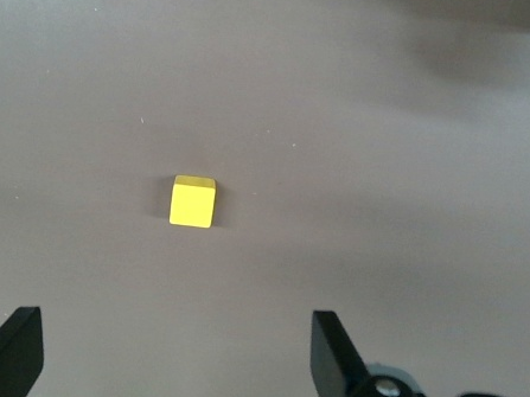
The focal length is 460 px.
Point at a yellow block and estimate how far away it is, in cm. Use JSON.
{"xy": [193, 193], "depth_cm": 53.5}
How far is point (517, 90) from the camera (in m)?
0.553
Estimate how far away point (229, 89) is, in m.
0.563
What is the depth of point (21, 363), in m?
0.134
